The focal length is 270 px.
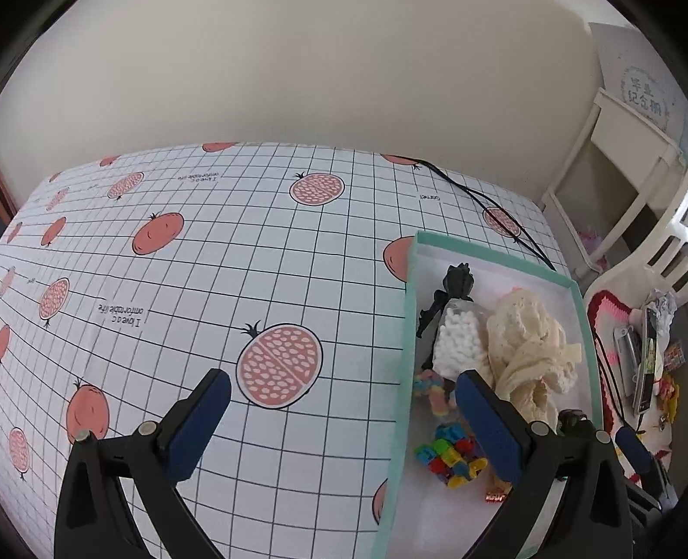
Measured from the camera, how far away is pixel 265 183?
0.309 meters

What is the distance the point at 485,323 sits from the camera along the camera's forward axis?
6.05 inches

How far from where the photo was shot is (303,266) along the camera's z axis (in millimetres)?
241

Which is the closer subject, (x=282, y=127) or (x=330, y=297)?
(x=330, y=297)

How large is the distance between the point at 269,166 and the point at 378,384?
0.986ft

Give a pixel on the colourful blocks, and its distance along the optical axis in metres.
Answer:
(449, 453), 0.130 metres

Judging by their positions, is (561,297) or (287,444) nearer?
(287,444)

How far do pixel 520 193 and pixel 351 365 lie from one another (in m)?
0.521

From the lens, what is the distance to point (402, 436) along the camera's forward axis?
0.478 feet

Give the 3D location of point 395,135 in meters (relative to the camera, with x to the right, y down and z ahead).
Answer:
(0.091, -0.256, 0.420)

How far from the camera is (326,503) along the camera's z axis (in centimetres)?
13.3

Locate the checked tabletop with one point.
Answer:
[213,279]

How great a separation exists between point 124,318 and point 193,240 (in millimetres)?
108

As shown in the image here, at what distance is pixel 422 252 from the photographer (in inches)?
10.00

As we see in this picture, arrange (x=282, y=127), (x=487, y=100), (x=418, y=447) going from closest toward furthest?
(x=418, y=447) < (x=487, y=100) < (x=282, y=127)

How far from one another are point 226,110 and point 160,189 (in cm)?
21.4

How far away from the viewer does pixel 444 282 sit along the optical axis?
0.227 m

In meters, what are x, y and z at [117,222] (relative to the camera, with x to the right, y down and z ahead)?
(-0.302, -0.082, 0.256)

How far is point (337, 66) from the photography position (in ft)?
1.073
